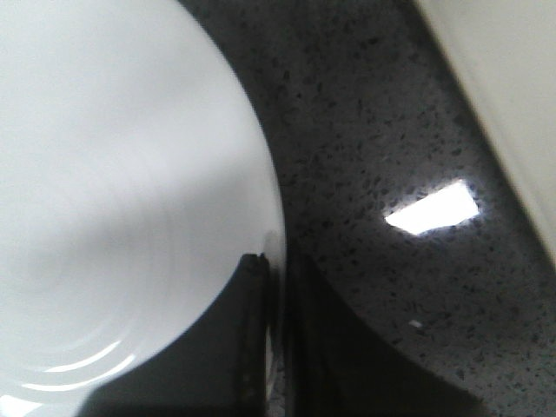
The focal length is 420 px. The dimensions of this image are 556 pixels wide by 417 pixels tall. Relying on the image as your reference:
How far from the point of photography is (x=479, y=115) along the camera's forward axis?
4.78 inches

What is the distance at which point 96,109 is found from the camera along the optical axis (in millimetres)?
135

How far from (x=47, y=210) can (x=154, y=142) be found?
4.4cm

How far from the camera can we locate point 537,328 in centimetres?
12.5

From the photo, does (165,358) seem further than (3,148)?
No

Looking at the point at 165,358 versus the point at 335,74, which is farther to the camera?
the point at 335,74

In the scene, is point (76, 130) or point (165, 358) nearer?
point (165, 358)

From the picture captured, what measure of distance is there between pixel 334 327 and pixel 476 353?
0.237ft

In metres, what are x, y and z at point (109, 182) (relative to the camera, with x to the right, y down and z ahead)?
(-0.055, -0.002, 0.138)

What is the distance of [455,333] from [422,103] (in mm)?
69

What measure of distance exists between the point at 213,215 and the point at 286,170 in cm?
2.7

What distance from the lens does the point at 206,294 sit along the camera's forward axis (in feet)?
0.45

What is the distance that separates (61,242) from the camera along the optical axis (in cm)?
14.2

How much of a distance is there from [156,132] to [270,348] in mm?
75

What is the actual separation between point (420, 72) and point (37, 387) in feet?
0.54

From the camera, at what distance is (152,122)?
0.437 ft

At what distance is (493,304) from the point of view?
4.98 inches

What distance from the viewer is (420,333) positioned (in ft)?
0.43

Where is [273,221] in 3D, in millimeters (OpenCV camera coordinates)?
(-2, 10, 134)

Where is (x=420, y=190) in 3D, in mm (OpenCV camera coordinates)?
(42, 0, 127)

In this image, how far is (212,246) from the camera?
0.14 meters
